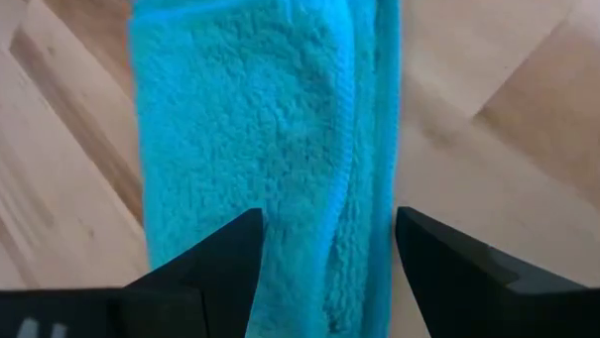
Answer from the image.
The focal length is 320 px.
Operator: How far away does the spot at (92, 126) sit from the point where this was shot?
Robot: 0.172 meters.
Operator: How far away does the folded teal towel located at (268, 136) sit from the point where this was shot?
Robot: 0.124 meters.
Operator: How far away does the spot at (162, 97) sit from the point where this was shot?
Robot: 0.145 meters.
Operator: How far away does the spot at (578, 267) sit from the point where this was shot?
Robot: 0.092 meters.
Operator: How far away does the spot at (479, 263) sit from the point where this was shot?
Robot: 0.066 meters.
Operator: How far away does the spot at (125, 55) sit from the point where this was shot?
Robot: 0.162 meters.
